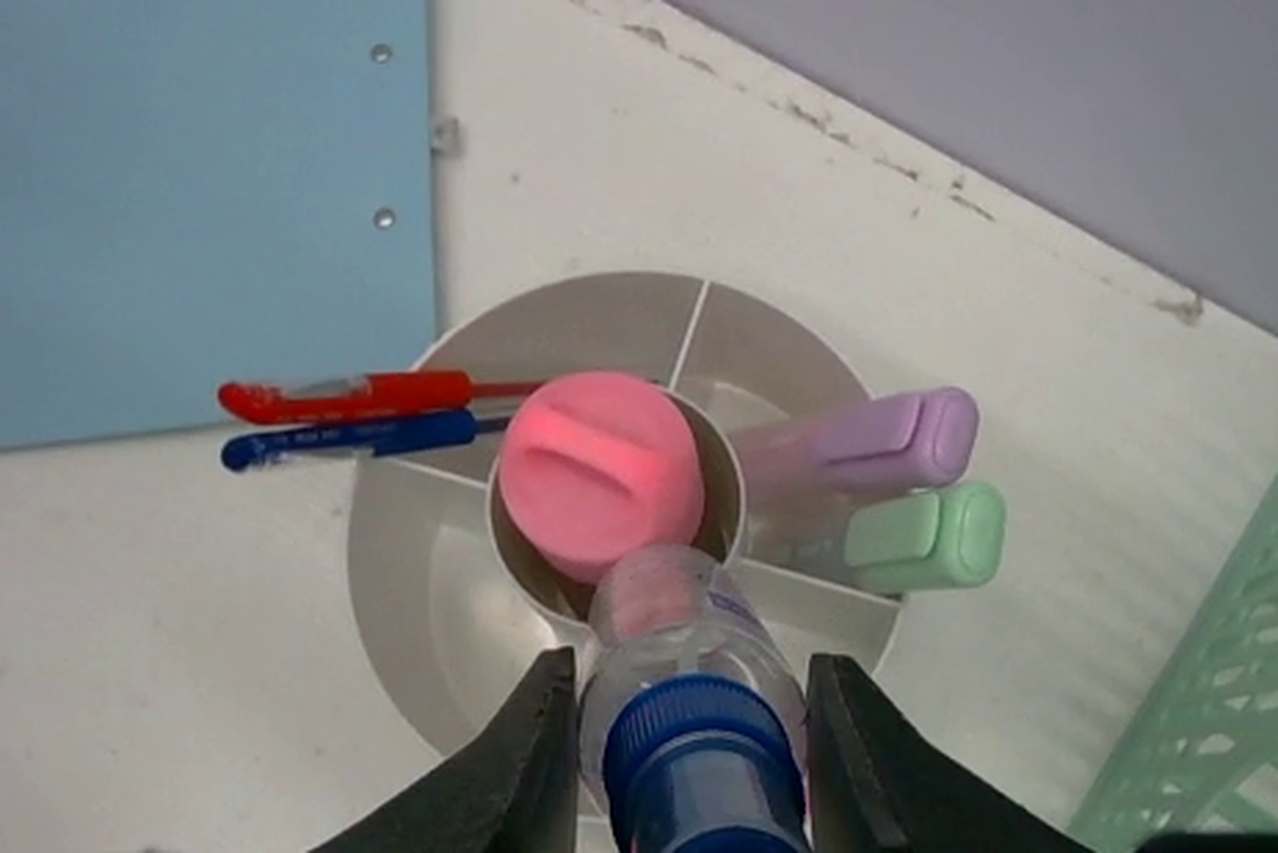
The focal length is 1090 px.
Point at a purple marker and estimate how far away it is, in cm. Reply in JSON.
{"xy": [901, 443], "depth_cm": 24.8}
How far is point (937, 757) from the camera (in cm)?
10.3
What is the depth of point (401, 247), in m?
0.398
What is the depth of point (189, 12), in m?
0.430
